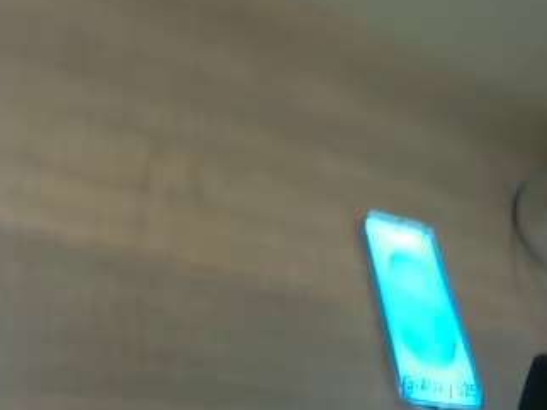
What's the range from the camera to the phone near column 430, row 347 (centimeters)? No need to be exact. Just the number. 38
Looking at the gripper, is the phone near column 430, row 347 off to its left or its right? right
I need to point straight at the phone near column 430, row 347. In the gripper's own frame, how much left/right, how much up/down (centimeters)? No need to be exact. 12 right / 19 down
